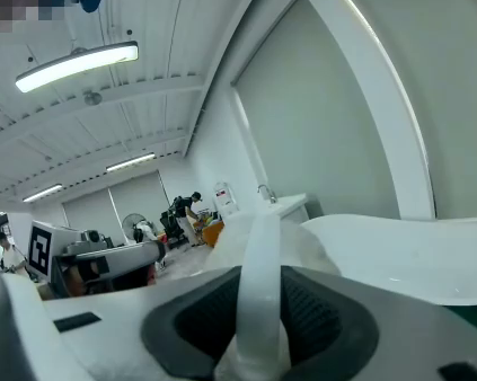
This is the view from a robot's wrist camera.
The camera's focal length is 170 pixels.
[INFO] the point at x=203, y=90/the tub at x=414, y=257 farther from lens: point at x=203, y=90
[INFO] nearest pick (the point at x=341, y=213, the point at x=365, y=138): point at x=365, y=138
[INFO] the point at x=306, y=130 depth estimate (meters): 1.45
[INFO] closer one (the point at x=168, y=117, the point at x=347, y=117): point at x=347, y=117
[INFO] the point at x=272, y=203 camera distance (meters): 1.97
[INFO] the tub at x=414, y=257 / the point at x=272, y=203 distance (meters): 1.47
